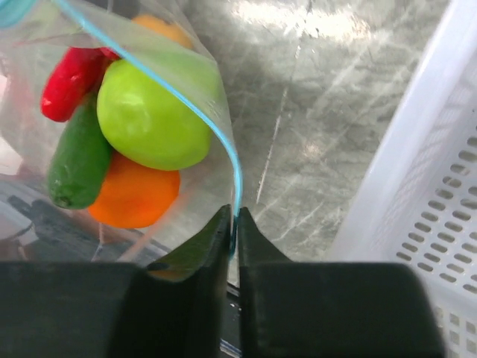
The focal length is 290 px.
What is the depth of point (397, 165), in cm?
11.5
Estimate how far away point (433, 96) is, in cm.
10.4
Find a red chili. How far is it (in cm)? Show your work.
Position in the image: (80, 70)
Endpoints: (47, 117), (96, 48)
Apparent size = √((96 - 47)² + (117 - 48)²) = 85 px
True size ≈ 7.4 cm
Depth = focal length · true size / apparent size = 290 · 7.4 / 85 = 25.2 cm
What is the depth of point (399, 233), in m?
0.22
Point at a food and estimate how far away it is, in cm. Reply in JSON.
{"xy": [82, 158], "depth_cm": 18.2}
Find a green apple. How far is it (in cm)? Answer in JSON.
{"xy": [146, 123], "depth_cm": 17.4}
